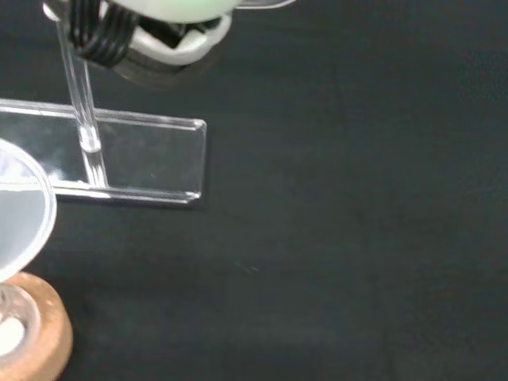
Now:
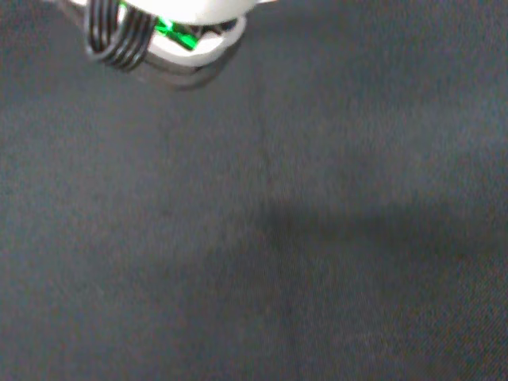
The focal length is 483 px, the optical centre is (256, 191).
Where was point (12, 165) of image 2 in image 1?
[221, 139]
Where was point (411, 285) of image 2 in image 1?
[416, 239]
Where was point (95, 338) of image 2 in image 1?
[283, 226]
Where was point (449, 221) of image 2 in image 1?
[431, 222]
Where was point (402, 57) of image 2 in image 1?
[417, 156]
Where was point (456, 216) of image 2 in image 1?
[433, 221]
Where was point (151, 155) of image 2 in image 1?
[300, 159]
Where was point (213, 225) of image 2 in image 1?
[334, 197]
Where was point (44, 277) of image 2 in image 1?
[252, 196]
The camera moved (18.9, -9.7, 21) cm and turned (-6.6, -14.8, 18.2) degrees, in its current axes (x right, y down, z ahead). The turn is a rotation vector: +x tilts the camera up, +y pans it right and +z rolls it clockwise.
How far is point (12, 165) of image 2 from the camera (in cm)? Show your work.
In image 1: (221, 139)
Lens distortion: small
Without the rotation = (221, 139) rotated by (6.6, 14.8, -18.2) degrees = (321, 76)
Shift in x = 321 - 12 = 309 px
Pixels from centre = 321 - 256 = 65 px
Depth = (focal length * move right - pixels from centre * move ahead) / shift = (483 * 18.9 - 65 * 21) / 309 = (9128.7 - 1365) / 309 = 7763.7 / 309 = 25.1 cm
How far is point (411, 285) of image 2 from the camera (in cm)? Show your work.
In image 1: (416, 239)
Lens distortion: small
Without the rotation = (416, 239) rotated by (6.6, 14.8, -18.2) degrees = (569, 105)
Shift in y = 105 - 285 = -180 px
Pixels from centre = 105 - 191 = -86 px
Depth = (focal length * move down - pixels from centre * move ahead) / shift = (483 * (-9.7) - (-86) * 21) / (-180) = (-4685.1 - (-1806)) / (-180) = -2879.1 / (-180) = 16.0 cm
